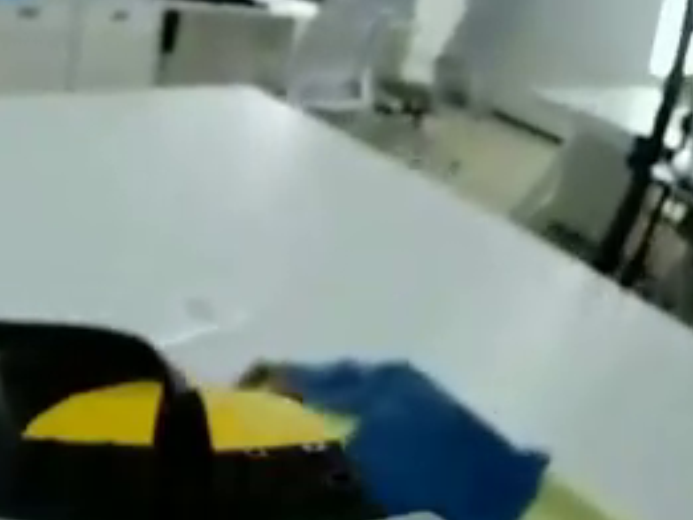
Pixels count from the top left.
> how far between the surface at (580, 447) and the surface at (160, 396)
roughly 0.405m
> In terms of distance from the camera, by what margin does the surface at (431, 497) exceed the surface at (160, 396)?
roughly 0.231m
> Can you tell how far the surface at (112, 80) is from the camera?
roughly 2.163m
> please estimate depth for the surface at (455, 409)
roughly 0.410m
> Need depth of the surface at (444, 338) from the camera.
roughly 0.503m
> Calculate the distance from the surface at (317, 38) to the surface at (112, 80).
roughly 0.932m
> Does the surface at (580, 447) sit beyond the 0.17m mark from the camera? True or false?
true
